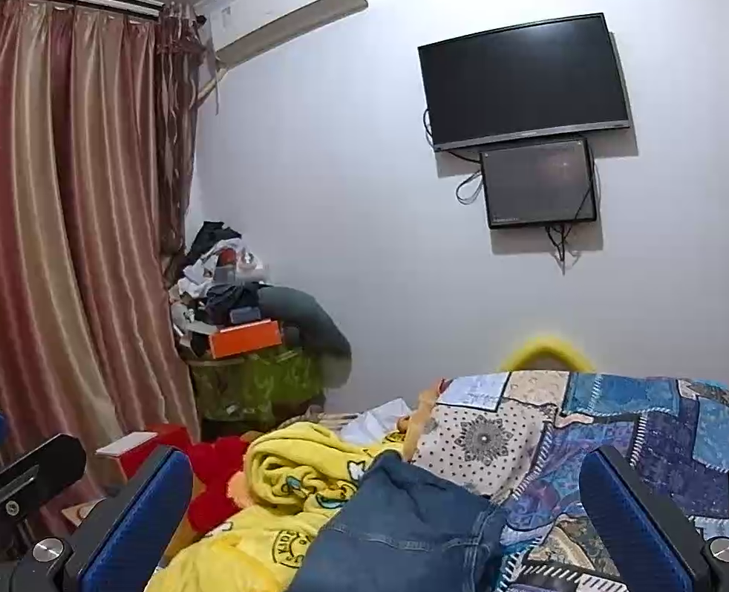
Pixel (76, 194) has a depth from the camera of one hundred sixty-one centimetres.
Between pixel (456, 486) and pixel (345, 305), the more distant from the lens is pixel (345, 305).
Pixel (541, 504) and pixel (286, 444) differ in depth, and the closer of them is pixel (541, 504).
